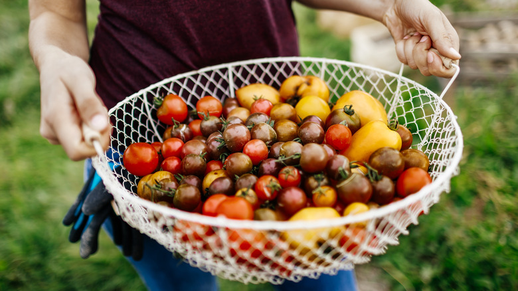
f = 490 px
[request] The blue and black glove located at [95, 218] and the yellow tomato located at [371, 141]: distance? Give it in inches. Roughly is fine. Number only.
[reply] 15
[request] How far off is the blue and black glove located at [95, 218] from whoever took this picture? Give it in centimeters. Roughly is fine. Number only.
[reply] 68
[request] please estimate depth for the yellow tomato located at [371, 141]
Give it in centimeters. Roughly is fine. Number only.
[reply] 62
